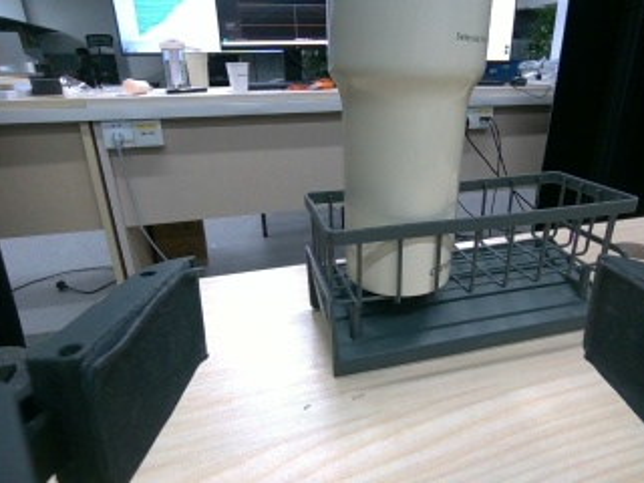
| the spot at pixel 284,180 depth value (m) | 1.58 |
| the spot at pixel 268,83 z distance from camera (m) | 1.62 |
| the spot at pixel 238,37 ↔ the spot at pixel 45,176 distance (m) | 0.89 |
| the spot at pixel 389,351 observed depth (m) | 0.30 |
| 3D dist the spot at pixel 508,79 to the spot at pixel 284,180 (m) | 1.10 |
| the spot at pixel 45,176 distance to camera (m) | 1.43 |
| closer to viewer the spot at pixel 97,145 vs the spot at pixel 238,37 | spot at pixel 97,145 |
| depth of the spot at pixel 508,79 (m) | 1.85 |
